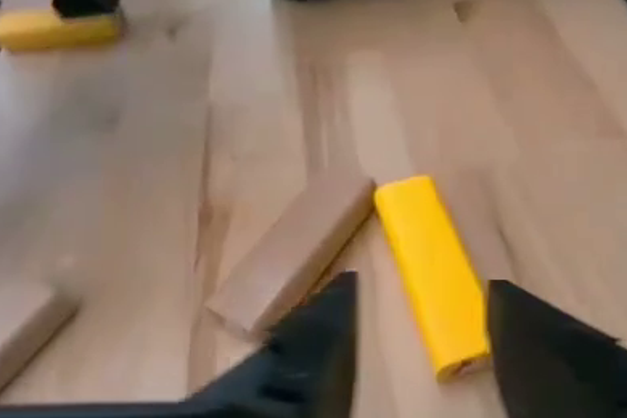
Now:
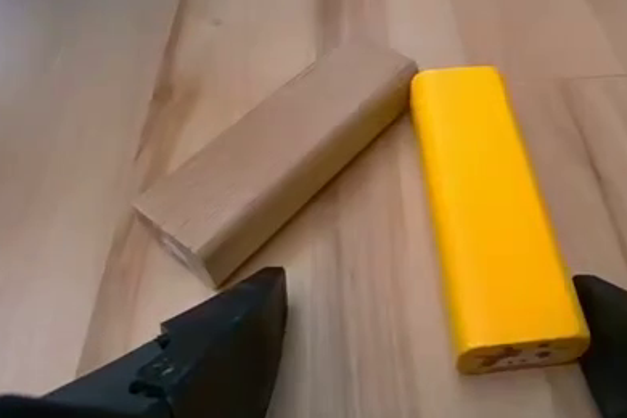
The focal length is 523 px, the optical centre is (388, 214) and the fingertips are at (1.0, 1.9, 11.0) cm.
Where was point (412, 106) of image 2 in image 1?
[377, 209]
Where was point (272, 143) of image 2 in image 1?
[286, 252]
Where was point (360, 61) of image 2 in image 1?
[338, 184]
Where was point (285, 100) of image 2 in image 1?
[290, 220]
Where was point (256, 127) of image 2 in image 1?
[275, 240]
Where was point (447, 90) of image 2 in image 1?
[397, 200]
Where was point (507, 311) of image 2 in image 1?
[459, 337]
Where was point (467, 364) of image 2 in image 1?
[442, 376]
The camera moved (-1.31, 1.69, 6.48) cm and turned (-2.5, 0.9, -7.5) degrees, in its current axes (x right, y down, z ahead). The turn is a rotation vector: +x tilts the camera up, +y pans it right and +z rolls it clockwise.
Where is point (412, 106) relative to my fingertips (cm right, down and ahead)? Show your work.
In image 1: (377, 209)
Lens distortion: small
Without the rotation = (377, 209) rotated by (2.5, -0.9, 7.5) degrees = (371, 184)
Parallax in y = 184 − 106 = 78 px
Pixels from centre = 184 − 214 = -30 px
Depth = (focal length × move down − pixels from centre × move ahead) / parallax = (523 × 1.69 − (-30) × 6.48) / 78 = (883.87 − (-194.4)) / 78 = 1078.27 / 78 = 13.8 cm
Right of the camera = (x − centre x) × depth / focal length = (412 − 388) × 13.8 / 523 = 0.6 cm
Down from the camera = (y − centre y) × depth / focal length = (106 − 214) × 13.8 / 523 = -2.8 cm
From the fingertips = (right, down, depth) − fingertips = (0.6, -2.8, 13.8) − (1.0, 1.9, 11.0) = (-0.4, -4.7, 2.8) cm
If I closed now, would that point be between the fingertips? no
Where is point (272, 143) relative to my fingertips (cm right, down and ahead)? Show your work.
In image 1: (286, 252)
Lens distortion: small
Without the rotation = (286, 252) rotated by (2.5, -0.9, 7.5) degrees = (275, 215)
Parallax in y = 215 − 143 = 72 px
Pixels from centre = 215 − 214 = 1 px
Depth = (focal length × move down − pixels from centre × move ahead) / parallax = (523 × 1.69 − 1 × 6.48) / 72 = (883.87 − 6.48) / 72 = 877.39 / 72 = 12.2 cm
Right of the camera = (x − centre x) × depth / focal length = (272 − 388) × 12.2 / 523 = -2.7 cm
Down from the camera = (y − centre y) × depth / focal length = (143 − 214) × 12.2 / 523 = -1.7 cm
From the fingertips = (right, down, depth) − fingertips = (-2.7, -1.7, 12.2) − (1.0, 1.9, 11.0) = (-3.7, -3.6, 1.2) cm
If I closed now, would that point be between the fingertips? no
